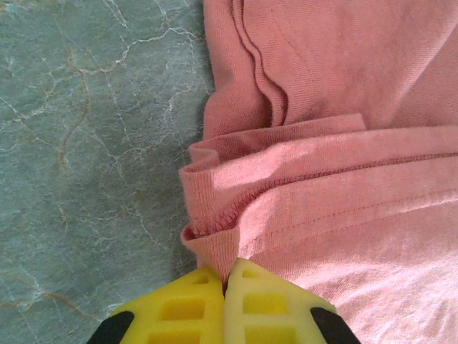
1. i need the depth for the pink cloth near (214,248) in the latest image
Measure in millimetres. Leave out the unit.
87
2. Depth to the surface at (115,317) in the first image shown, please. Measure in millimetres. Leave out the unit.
61
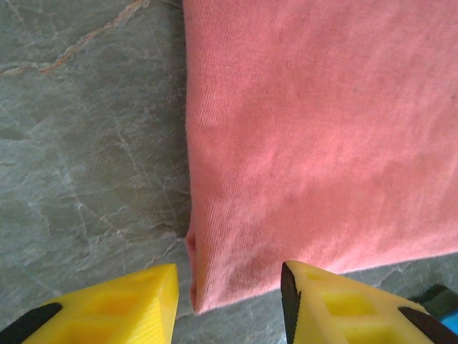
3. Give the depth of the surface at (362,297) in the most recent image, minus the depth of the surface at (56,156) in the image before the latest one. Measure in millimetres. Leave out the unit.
-37
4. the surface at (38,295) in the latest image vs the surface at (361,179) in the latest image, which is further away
surface at (361,179) in the latest image
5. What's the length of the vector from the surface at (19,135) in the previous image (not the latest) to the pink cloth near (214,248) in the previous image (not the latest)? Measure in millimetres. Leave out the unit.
81
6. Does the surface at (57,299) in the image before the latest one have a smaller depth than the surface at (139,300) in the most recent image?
No.
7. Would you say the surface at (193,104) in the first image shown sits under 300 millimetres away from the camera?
Yes.
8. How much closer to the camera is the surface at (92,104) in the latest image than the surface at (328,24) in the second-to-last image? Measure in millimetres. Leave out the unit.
33
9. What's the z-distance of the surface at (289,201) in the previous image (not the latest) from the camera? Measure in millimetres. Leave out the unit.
115
